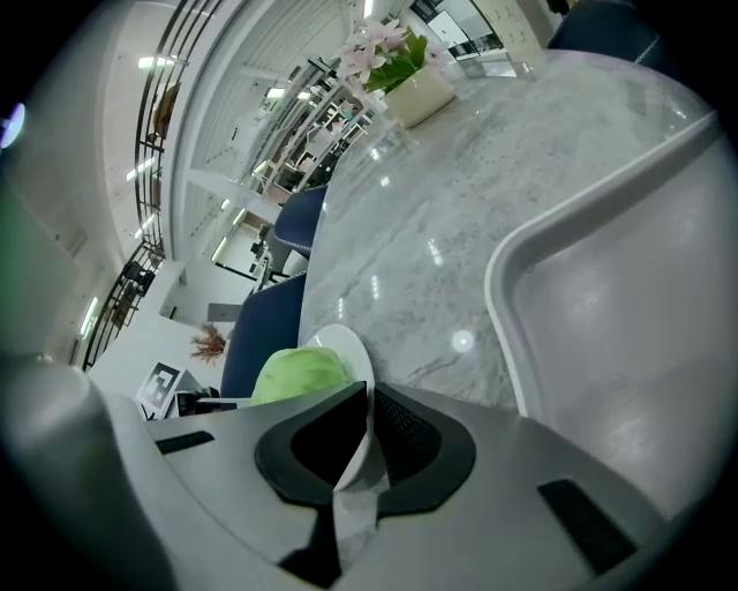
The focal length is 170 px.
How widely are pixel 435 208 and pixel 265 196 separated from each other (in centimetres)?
314.0

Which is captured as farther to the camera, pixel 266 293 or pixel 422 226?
pixel 266 293

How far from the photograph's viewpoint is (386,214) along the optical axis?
0.197m

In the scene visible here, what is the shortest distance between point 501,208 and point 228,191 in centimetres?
331.2

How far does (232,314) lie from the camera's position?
105.4 centimetres

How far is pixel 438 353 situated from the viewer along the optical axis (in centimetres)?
9.9

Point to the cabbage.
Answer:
[302, 375]

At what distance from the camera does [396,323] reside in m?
0.131

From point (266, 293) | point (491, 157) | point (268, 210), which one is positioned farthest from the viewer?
point (268, 210)

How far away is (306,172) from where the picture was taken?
6.963ft

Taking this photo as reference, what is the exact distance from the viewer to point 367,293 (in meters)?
0.170

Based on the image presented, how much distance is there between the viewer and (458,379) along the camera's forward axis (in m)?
0.085

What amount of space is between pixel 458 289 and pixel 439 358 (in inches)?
1.75

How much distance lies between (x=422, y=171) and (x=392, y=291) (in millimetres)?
155

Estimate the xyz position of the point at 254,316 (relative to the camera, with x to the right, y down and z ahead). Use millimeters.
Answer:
(-266, 38, 357)

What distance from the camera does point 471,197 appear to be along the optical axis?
0.382ft

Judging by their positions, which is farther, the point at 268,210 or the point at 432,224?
the point at 268,210

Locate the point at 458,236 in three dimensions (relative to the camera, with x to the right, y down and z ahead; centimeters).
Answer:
(6.4, -4.7, 11.6)
